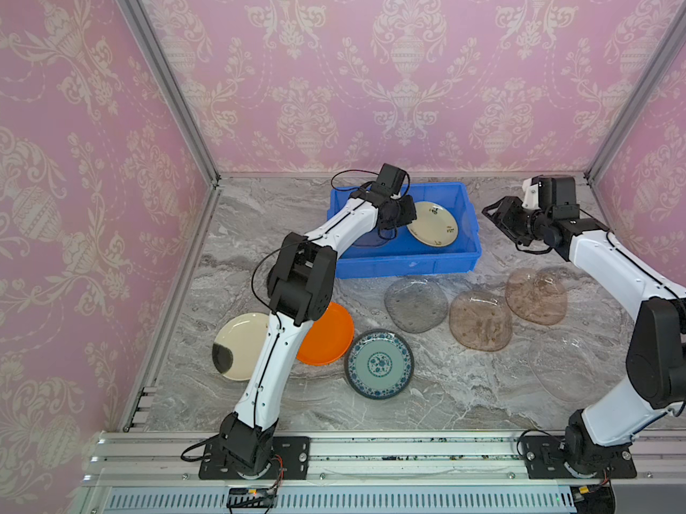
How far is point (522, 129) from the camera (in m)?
1.14
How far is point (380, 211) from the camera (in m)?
0.81
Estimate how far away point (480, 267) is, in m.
1.02
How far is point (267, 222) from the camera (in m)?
1.13
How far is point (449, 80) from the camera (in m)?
1.02
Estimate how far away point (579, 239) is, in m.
0.63
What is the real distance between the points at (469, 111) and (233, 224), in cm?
73.1
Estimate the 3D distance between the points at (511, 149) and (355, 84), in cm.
51.1
